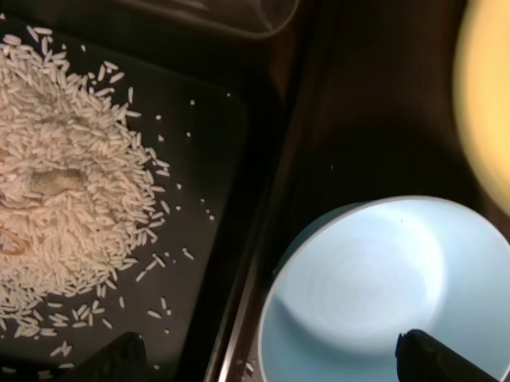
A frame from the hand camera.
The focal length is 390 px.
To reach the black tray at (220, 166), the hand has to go left.
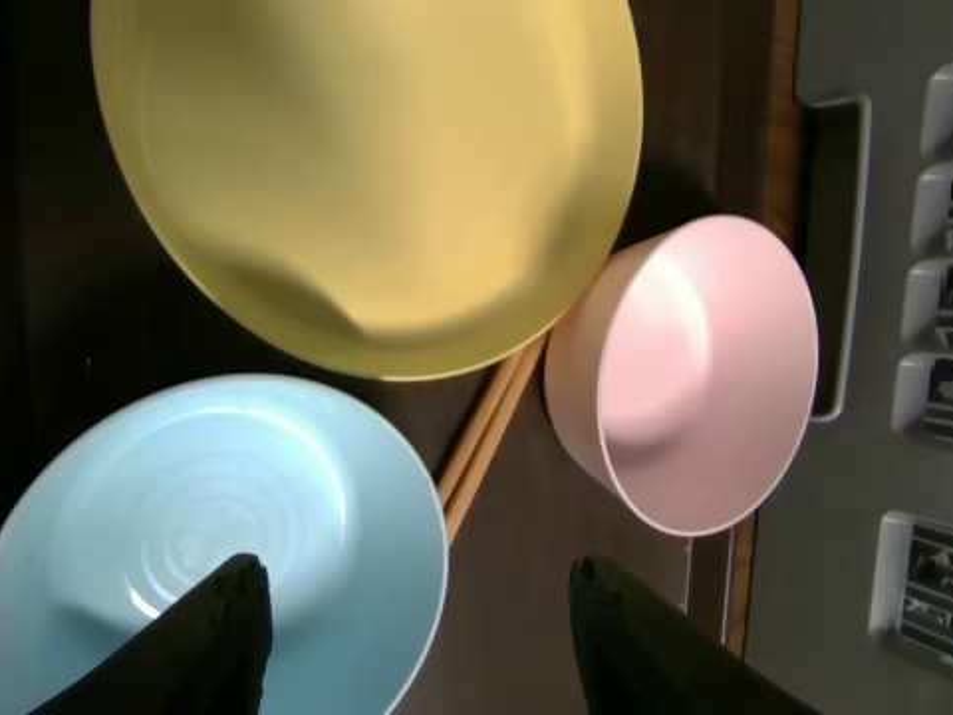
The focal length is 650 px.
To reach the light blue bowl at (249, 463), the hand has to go left.
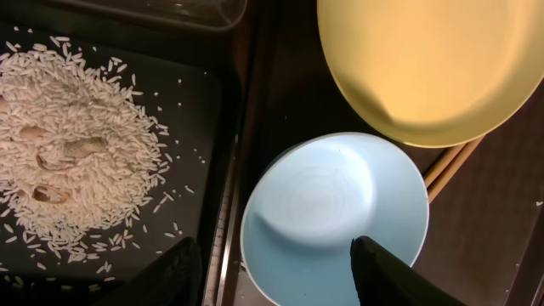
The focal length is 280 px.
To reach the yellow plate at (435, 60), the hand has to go right.
